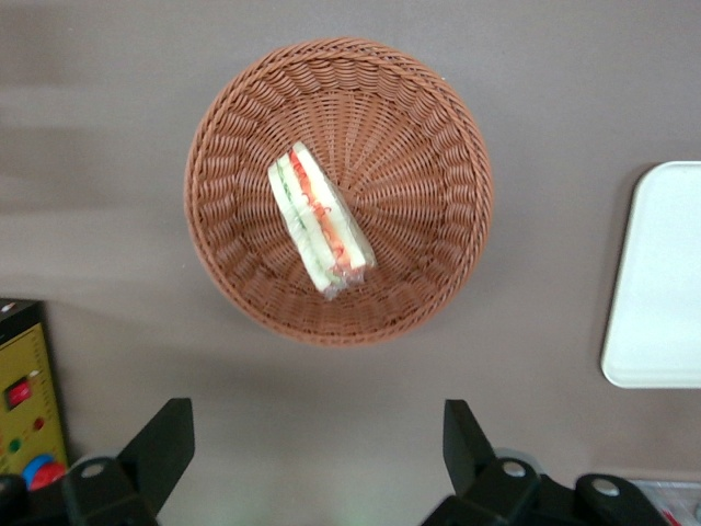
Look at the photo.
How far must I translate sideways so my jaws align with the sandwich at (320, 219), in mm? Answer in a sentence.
The left-right offset of the sandwich at (320, 219) with respect to the end effector is 15 mm left.
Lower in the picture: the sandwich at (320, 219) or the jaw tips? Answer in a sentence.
In the picture, the jaw tips appear lower than the sandwich at (320, 219).
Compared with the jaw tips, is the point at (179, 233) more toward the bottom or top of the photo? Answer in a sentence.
The point at (179, 233) is closer to the top edge than the jaw tips.
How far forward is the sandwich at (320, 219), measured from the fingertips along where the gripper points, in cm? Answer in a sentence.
To be level with the sandwich at (320, 219), the gripper must still advance 21.8 cm.
